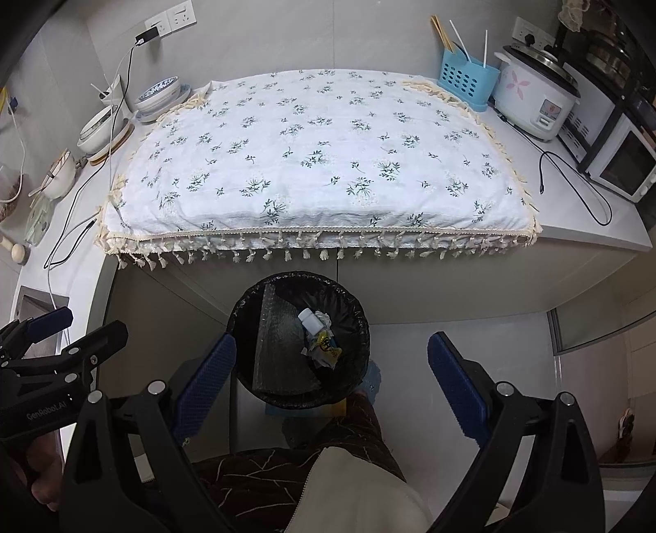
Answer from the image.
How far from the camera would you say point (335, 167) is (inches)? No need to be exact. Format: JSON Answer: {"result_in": 15}
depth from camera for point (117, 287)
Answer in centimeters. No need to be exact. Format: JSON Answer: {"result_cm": 36}
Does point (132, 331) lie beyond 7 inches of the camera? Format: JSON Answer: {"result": true}
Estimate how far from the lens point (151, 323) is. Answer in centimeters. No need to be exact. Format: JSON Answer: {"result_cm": 47}
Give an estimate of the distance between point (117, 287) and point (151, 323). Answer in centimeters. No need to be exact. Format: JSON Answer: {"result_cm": 15}
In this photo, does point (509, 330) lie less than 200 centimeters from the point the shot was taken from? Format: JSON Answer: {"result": true}
